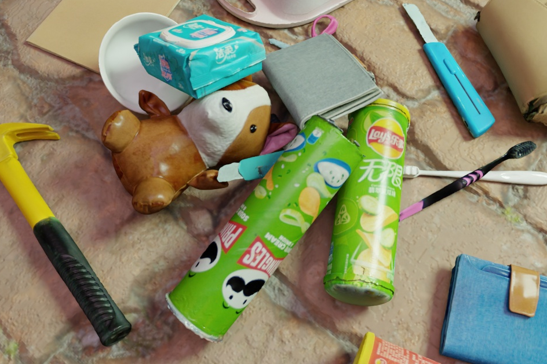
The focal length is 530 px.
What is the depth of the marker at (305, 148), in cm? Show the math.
Edge pixels: (319, 116), (320, 195)
Real span across the view ≈ 9.3 cm
Span in pixels = √((320 − 319)² + (195 − 116)²) = 79 px
Distance from the camera = focal length × real span / span in pixels = 530 × 9.3 / 79 = 62.4 cm
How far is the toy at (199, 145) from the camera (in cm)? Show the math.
Edge pixels: (115, 170), (270, 98)
Real span across the view ≈ 18.7 cm
Span in pixels = √((270 − 115)² + (170 − 98)²) = 171 px
Distance from the camera = focal length × real span / span in pixels = 530 × 18.7 / 171 = 58.0 cm
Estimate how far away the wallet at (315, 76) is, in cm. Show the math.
Edge pixels: (298, 42), (341, 116)
Real span across the view ≈ 9.9 cm
Span in pixels = √((341 − 298)² + (116 − 42)²) = 86 px
Distance from the camera = focal length × real span / span in pixels = 530 × 9.9 / 86 = 61.0 cm
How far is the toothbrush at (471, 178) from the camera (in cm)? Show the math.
Edge pixels: (399, 213), (535, 143)
Real span across the view ≈ 17.1 cm
Span in pixels = √((535 − 399)² + (213 − 143)²) = 153 px
Distance from the camera = focal length × real span / span in pixels = 530 × 17.1 / 153 = 59.2 cm
